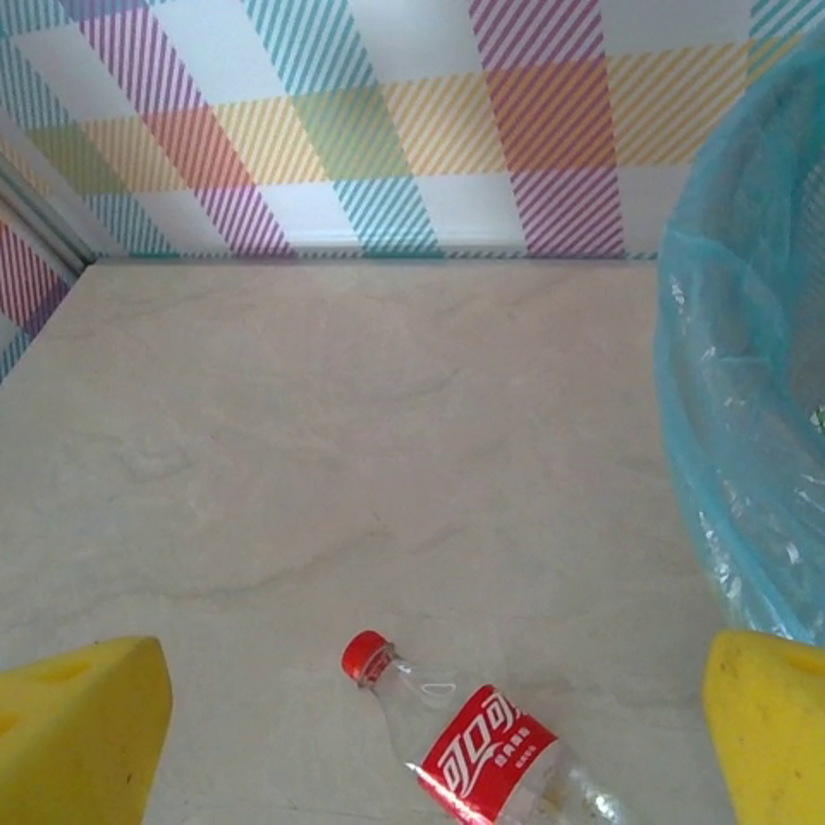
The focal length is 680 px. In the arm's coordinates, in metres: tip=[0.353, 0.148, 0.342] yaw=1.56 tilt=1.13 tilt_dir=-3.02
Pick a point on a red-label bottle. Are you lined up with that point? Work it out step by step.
Red-label bottle: pixel (483, 757)
Spot straight below the gripper: below the image
Offset right in the image ≈ -0.051 m
Offset up in the image ≈ 0.039 m
Image right, in the arm's axes = (cos(yaw), sin(yaw)) = (cos(1.56), sin(1.56)) = (0.011, 1.000)
Image up, in the arm's axes = (-sin(yaw), cos(yaw)) = (-1.000, 0.011)
Move = offset right × image right + offset up × image up = -0.051 × (0.011, 1.000) + 0.039 × (-1.000, 0.011) = (-0.040, -0.051) m
Goal = tip + move = (0.353, 0.148) + (-0.040, -0.051) = (0.313, 0.097) m
Distance to move = √((-0.040)² + (-0.051)²) = 0.065 m
Lined up (within 0.02 m)? 0.065 ≥ 0.02, so no
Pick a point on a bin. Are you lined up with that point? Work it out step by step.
Bin: pixel (776, 447)
Spot straight below the gripper: below the image
Offset right in the image ≈ 0.068 m
Offset up in the image ≈ 0.061 m
Image right, in the arm's axes = (cos(yaw), sin(yaw)) = (cos(1.56), sin(1.56)) = (0.011, 1.000)
Image up, in the arm's axes = (-sin(yaw), cos(yaw)) = (-1.000, 0.011)
Move = offset right × image right + offset up × image up = 0.068 × (0.011, 1.000) + 0.061 × (-1.000, 0.011) = (-0.060, 0.069) m
Goal = tip + move = (0.353, 0.148) + (-0.060, 0.069) = (0.293, 0.217) m
Distance to move = √((-0.060)² + 0.069²) = 0.091 m
Lined up (within 0.02 m)? 0.091 ≥ 0.02, so no
